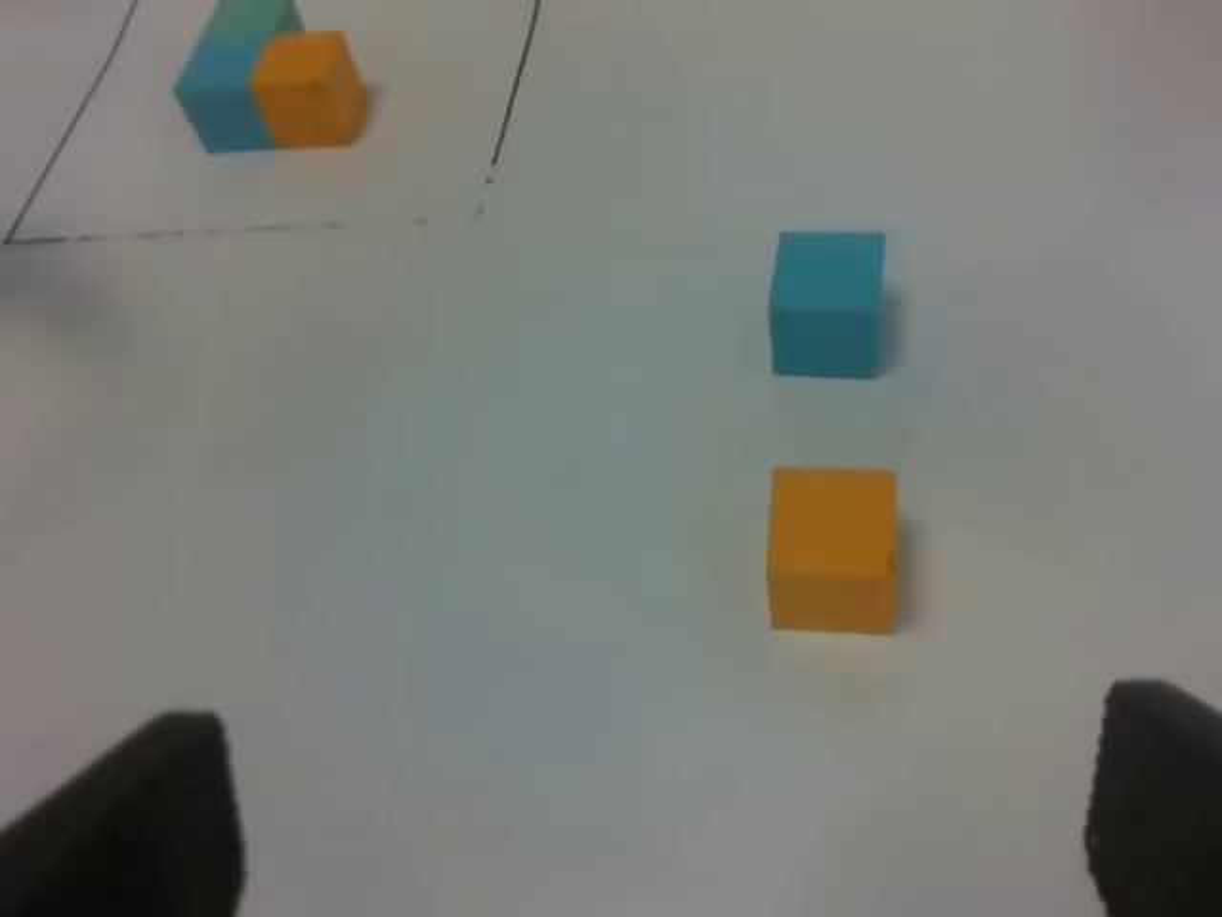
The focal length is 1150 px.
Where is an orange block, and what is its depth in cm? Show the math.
Pixel: (833, 530)
Endpoints: (832, 469), (832, 629)
Size in pixels = 629 - 469 = 160 px
Actual size ≈ 5.1 cm
Depth = focal length × actual size / size in pixels = 1150 × 5.1 / 160 = 36.7 cm
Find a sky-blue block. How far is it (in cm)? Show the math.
Pixel: (825, 306)
Endpoints: (826, 377), (828, 234)
Size in pixels = √((828 - 826)² + (377 - 234)²) = 143 px
Actual size ≈ 5.2 cm
Depth = focal length × actual size / size in pixels = 1150 × 5.2 / 143 = 41.8 cm
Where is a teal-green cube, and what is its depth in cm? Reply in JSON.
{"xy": [239, 29], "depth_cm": 54.7}
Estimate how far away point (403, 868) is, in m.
0.346
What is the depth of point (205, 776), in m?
0.111
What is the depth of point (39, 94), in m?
0.623
